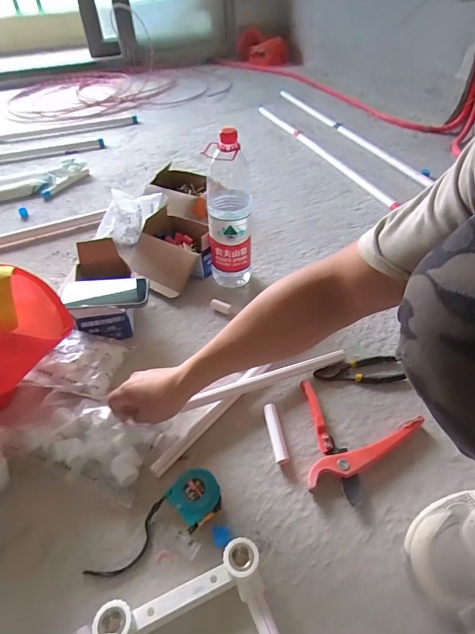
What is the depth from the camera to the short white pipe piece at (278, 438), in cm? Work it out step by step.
Edge pixels: (268, 404), (284, 464)
Physical span across the view ~ 9.7 cm
Apparent span = sqrt((284 - 268)**2 + (464 - 404)**2) = 62 px
Focal length ~ 390 px
Distance = focal length * physical span / apparent span = 390 * 9.7 / 62 = 61.0 cm
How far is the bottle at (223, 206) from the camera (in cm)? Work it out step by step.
Edge pixels: (223, 128), (235, 288)
Physical span across the view ~ 32.2 cm
Apparent span = sqrt((235 - 223)**2 + (288 - 128)**2) = 160 px
Distance = focal length * physical span / apparent span = 390 * 32.2 / 160 = 78.5 cm
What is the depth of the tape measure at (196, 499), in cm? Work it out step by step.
Edge pixels: (180, 474), (211, 517)
Physical span across the view ~ 7.1 cm
Apparent span = sqrt((211 - 180)**2 + (517 - 474)**2) = 53 px
Distance = focal length * physical span / apparent span = 390 * 7.1 / 53 = 52.2 cm
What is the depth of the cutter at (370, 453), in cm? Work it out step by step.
Edge pixels: (300, 384), (423, 423)
Physical span across the view ~ 19.4 cm
Apparent span = sqrt((423 - 300)**2 + (423 - 384)**2) = 129 px
Distance = focal length * physical span / apparent span = 390 * 19.4 / 129 = 58.7 cm
